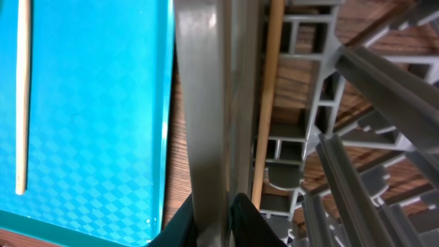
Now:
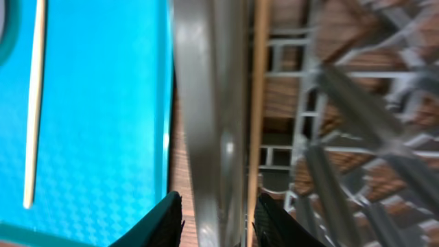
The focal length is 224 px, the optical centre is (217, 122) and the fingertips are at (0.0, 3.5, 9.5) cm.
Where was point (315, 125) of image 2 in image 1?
[333, 116]
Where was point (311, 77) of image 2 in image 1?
[331, 62]
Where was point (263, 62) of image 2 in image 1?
[279, 41]
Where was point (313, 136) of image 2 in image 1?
[329, 129]
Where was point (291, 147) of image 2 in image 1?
[303, 140]
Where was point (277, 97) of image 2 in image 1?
[290, 83]
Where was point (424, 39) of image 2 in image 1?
out of view
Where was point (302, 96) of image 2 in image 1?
[320, 83]
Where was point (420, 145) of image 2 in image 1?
out of view
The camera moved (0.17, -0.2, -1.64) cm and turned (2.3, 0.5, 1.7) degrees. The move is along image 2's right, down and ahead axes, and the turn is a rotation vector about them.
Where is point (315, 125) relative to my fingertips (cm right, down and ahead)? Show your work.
Match in image 1: (333, 116)
Lens distortion: small
With the camera's turn undone = (333, 116) rotated by (-2.3, -0.5, -1.7) degrees = (330, 122)
Parallax in x = 330 − 315 = 15 px
Pixels from centre = 330 − 217 = 113 px
Depth = (focal length × move right − pixels from centre × move ahead) / parallax = (224 × 0.17 − 113 × (-1.64)) / 15 = (38.08 − (-185.32)) / 15 = 223.4 / 15 = 14.9 cm
Right of the camera = (x − centre x) × depth / focal length = (315 − 217) × 14.9 / 224 = 6.5 cm
Down from the camera = (y − centre y) × depth / focal length = (125 − 122) × 14.9 / 224 = 0.2 cm
Offset = (right, down, depth) − fingertips = (6.5, 0.2, 14.9) − (0.0, 3.5, 9.5) = (6.5, -3.3, 5.4) cm
Between the fingers? no
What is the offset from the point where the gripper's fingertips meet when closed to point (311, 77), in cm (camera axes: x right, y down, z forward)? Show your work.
Match in image 1: (331, 62)
Lens distortion: small
With the camera's turn undone = (331, 62) rotated by (-2.3, -0.5, -1.7) degrees = (326, 69)
Parallax in x = 326 − 311 = 15 px
Pixels from centre = 326 − 217 = 109 px
Depth = (focal length × move right − pixels from centre × move ahead) / parallax = (224 × 0.17 − 109 × (-1.64)) / 15 = (38.08 − (-178.76)) / 15 = 216.84 / 15 = 14.5 cm
Right of the camera = (x − centre x) × depth / focal length = (311 − 217) × 14.5 / 224 = 6.1 cm
Down from the camera = (y − centre y) × depth / focal length = (77 − 122) × 14.5 / 224 = -2.9 cm
Offset = (right, down, depth) − fingertips = (6.1, -2.9, 14.5) − (0.0, 3.5, 9.5) = (6.1, -6.4, 5.0) cm
Between the fingers? no
